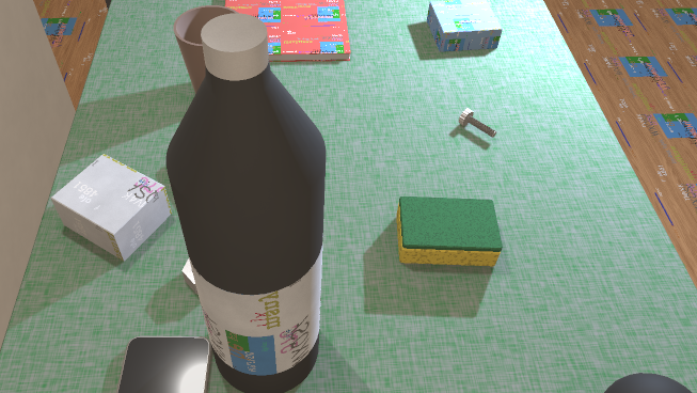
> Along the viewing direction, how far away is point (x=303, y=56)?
Around 752 mm.
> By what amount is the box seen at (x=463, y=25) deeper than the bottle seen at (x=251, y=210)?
Around 468 mm.
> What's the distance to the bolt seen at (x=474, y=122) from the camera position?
Around 682 mm.
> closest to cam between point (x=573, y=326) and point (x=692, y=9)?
Point (x=573, y=326).
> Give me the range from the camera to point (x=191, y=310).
Around 525 mm.
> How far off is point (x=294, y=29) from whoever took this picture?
Around 779 mm.
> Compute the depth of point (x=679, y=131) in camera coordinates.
Around 2025 mm.
